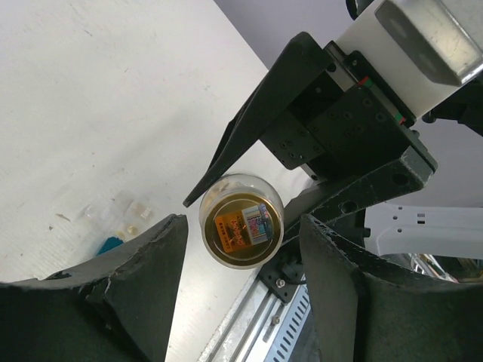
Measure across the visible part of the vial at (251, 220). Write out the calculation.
Physical size ≈ 4.0 cm
Endpoints: (200, 222), (282, 220)
Size in pixels = √((282 - 200)² + (222 - 220)²) = 82 px
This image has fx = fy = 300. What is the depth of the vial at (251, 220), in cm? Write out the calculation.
Distance = focal length × physical size / size in pixels = 300 × 4.0 / 82 = 14.6 cm
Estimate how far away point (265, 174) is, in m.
0.526
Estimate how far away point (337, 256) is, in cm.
8.9
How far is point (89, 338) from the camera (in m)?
0.060
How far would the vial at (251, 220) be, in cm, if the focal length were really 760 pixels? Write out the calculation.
Distance = focal length × physical size / size in pixels = 760 × 4.0 / 82 = 37.1 cm
